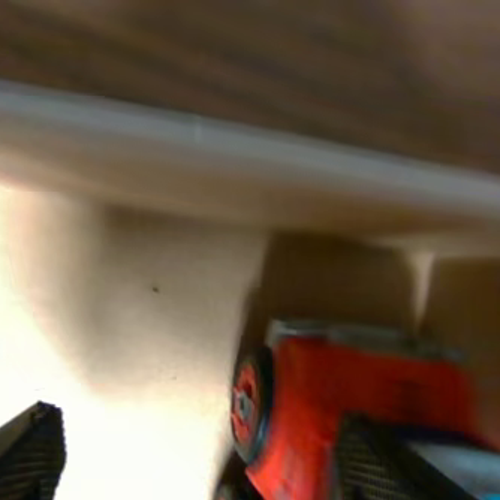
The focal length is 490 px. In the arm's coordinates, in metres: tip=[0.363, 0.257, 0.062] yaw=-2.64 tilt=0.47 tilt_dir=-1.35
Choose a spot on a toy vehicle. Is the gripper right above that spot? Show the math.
Toy vehicle: at (331, 372)
Going straight down, the gripper lands at: (167, 373)
Offset right in the picture ≈ 0.040 m
Offset up in the picture ≈ 0.008 m
Picture right, in the arm's axes = (cos(yaw), sin(yaw)) = (cos(-2.64), sin(-2.64)) = (-0.877, -0.481)
Picture up, in the arm's axes = (-sin(yaw), cos(yaw)) = (0.481, -0.877)
Move = offset right × picture right + offset up × picture up = 0.040 × (-0.877, -0.481) + 0.008 × (0.481, -0.877) = (-0.031, -0.026) m
Goal = tip + move = (0.363, 0.257) + (-0.031, -0.026) = (0.332, 0.231) m
Length of the move = √((-0.031)² + (-0.026)²) = 0.040 m
Lined up (within 0.02 m)? 0.040 ≥ 0.02, so no
